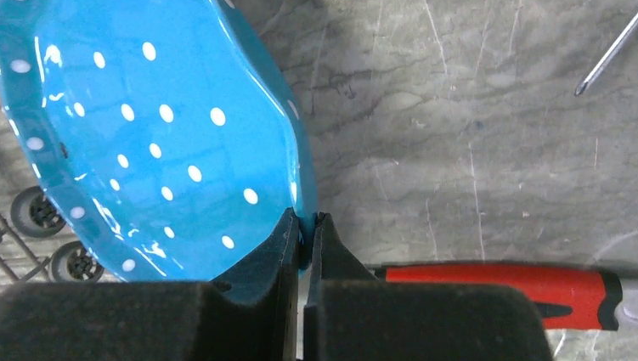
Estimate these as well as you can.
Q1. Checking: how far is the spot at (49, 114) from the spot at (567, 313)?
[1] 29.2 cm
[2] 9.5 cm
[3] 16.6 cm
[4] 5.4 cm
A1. [1]

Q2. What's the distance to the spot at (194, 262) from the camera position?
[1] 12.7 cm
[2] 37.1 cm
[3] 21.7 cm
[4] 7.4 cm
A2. [3]

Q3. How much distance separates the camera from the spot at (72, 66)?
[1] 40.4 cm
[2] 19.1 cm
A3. [2]

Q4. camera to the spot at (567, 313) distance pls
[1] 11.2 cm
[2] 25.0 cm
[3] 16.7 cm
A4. [3]

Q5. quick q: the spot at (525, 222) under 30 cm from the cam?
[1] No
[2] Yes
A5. [2]

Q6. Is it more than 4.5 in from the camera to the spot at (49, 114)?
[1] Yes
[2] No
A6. [1]

